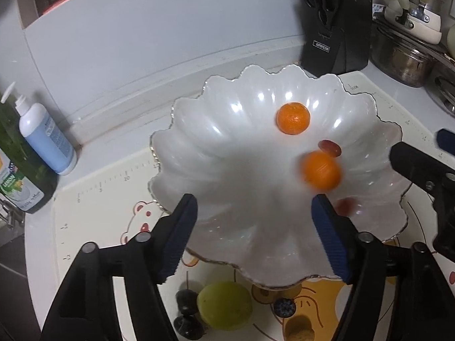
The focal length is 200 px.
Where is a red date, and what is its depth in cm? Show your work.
Location: (330, 148)
Edges: (319, 141), (341, 153)
Size in pixels = √((341 - 319)² + (153 - 141)²) = 25 px
True size ≈ 3.3 cm
Distance = focal length × true size / size in pixels = 200 × 3.3 / 25 = 26.4 cm
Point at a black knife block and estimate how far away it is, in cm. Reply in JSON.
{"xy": [338, 25], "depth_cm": 30.9}
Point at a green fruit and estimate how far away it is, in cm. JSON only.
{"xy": [225, 305], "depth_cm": 12.2}
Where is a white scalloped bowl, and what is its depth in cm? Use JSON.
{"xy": [223, 171], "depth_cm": 24.8}
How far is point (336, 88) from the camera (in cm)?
27.5
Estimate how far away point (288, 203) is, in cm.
22.0
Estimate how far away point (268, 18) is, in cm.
35.2
